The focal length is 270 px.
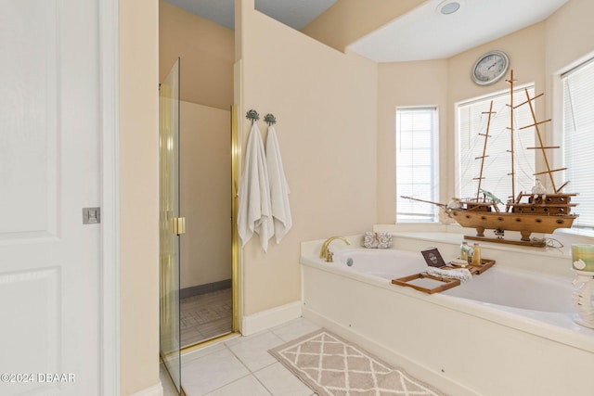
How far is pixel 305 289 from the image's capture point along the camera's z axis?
8.39 feet

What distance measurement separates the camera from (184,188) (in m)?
2.96

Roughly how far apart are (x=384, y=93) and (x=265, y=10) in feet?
5.72

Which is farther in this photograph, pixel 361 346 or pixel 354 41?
pixel 354 41

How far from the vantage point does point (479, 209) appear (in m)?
2.55

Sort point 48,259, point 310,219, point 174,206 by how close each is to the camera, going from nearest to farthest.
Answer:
point 48,259, point 174,206, point 310,219

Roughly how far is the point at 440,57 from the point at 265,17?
2.21m

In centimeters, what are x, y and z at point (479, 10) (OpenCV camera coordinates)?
(164, -168, 245)

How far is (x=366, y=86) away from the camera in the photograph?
3.24m

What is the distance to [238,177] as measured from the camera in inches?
89.2

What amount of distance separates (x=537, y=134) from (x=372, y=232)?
1.76 metres

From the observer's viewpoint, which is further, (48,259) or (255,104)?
(255,104)

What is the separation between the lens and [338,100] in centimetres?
291

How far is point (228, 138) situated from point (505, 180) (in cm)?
308

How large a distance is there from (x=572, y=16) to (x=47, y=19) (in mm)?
3541

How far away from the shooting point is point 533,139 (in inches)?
105

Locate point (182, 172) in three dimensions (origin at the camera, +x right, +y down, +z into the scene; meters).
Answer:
(-1.24, -0.28, 2.96)

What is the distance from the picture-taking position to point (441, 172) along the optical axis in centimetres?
334

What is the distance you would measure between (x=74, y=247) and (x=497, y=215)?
2983mm

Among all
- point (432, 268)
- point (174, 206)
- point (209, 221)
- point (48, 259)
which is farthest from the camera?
point (209, 221)

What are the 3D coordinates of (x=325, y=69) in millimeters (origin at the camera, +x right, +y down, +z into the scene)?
(289, -1316, 2785)

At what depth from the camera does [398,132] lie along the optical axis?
3.47m
